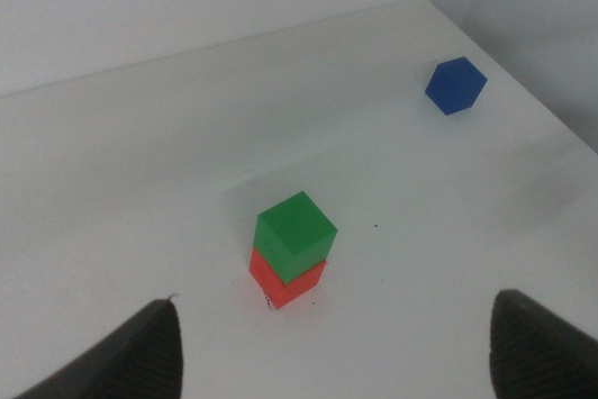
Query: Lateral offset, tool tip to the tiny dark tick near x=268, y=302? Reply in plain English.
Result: My estimate is 0.053 m left.
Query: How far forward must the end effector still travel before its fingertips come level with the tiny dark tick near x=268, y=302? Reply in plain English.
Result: 0.324 m along the approach axis.
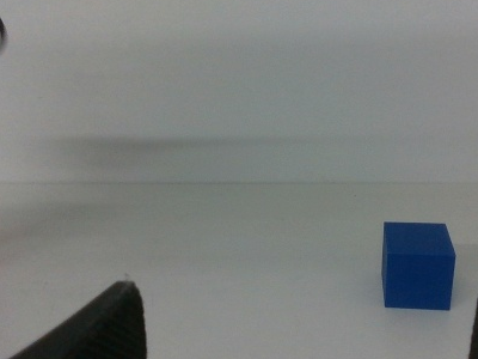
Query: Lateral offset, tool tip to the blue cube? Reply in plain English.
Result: My estimate is 0.100 m right.
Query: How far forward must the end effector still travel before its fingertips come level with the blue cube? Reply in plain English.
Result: 0.264 m along the approach axis.
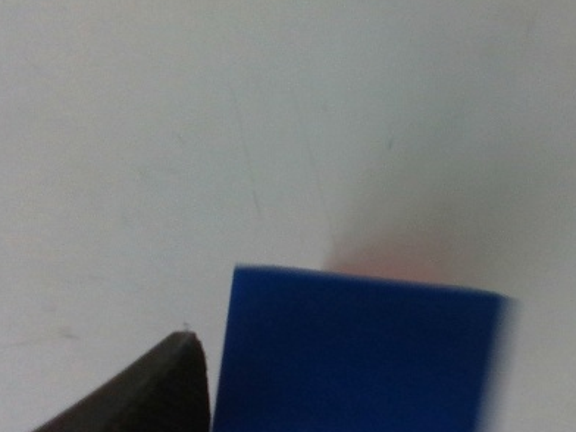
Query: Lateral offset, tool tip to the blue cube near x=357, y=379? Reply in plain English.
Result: My estimate is 0.008 m left.
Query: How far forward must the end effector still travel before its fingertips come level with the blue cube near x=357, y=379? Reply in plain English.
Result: 0.015 m along the approach axis.
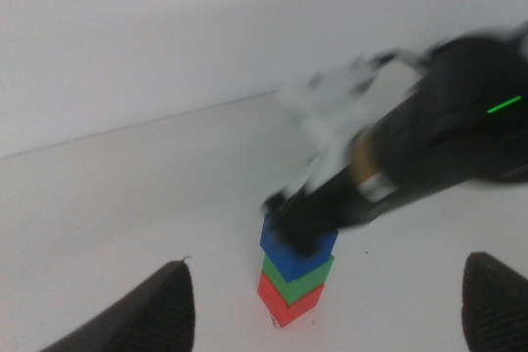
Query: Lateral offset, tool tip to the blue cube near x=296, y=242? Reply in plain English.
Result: My estimate is 0.018 m left.
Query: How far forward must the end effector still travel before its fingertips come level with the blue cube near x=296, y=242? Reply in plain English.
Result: 0.219 m along the approach axis.
